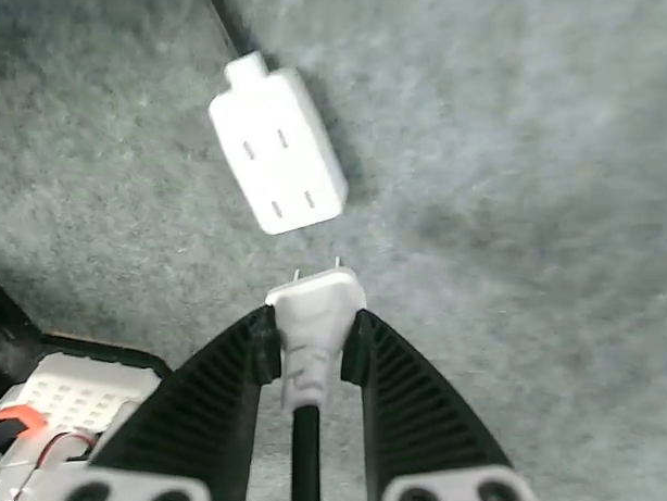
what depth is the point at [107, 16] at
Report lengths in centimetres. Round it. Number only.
16
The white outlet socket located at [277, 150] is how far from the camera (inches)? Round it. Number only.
6
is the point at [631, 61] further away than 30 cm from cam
No.
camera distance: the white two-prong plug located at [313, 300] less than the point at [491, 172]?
Yes.
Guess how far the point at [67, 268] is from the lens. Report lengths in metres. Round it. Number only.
0.22
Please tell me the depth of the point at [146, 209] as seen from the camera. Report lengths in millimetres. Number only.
198
